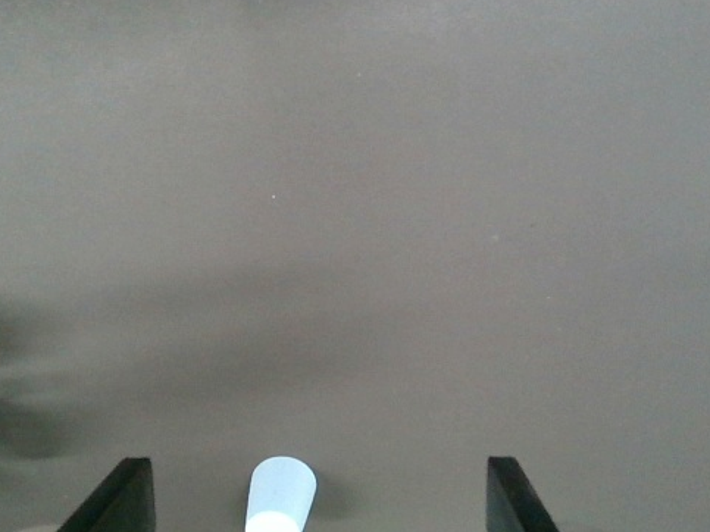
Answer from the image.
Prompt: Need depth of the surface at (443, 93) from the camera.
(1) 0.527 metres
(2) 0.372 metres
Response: 1

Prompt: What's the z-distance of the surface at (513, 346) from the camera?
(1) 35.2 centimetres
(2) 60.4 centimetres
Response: 2

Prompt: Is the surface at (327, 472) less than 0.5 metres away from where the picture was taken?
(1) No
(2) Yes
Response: 1

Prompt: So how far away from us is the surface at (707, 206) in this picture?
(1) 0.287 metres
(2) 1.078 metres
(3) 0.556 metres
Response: 3

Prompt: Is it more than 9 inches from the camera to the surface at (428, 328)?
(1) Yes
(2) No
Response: 1

